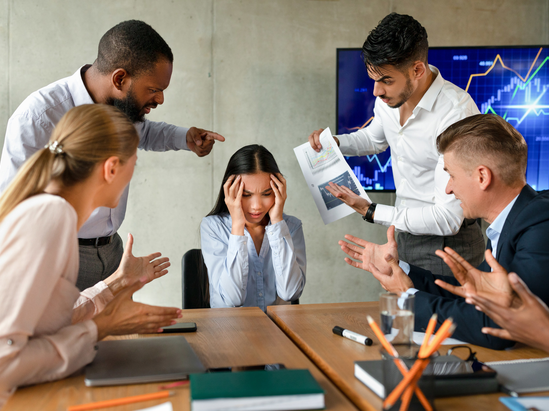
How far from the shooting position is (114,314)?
1.19 meters

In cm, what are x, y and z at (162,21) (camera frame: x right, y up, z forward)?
(-79, 130, 338)

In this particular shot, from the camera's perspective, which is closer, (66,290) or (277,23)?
(66,290)

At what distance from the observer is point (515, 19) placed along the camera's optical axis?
11.6ft

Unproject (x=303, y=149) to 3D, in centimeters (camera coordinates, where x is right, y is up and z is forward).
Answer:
(16, 31, 264)

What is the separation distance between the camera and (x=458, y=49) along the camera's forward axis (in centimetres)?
318

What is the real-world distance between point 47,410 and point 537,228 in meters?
1.36

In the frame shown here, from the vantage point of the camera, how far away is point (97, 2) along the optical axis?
3.33 meters

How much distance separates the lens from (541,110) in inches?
126

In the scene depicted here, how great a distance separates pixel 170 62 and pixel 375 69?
0.98m

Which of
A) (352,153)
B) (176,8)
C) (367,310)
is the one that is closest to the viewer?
(367,310)

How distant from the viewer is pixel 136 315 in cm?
121

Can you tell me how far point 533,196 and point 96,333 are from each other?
4.47ft

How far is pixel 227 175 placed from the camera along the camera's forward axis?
2.44m

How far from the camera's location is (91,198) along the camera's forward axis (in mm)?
1252

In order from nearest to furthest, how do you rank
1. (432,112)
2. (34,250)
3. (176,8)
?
(34,250)
(432,112)
(176,8)

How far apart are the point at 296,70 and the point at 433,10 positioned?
1.11 meters

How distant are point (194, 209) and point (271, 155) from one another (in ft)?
4.16

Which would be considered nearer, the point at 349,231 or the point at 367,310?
the point at 367,310

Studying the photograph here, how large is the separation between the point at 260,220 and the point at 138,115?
2.48 feet

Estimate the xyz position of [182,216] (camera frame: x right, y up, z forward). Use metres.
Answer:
(-0.68, -0.08, 3.53)

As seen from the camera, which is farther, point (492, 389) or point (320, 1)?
point (320, 1)

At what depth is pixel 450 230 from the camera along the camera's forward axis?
224 cm
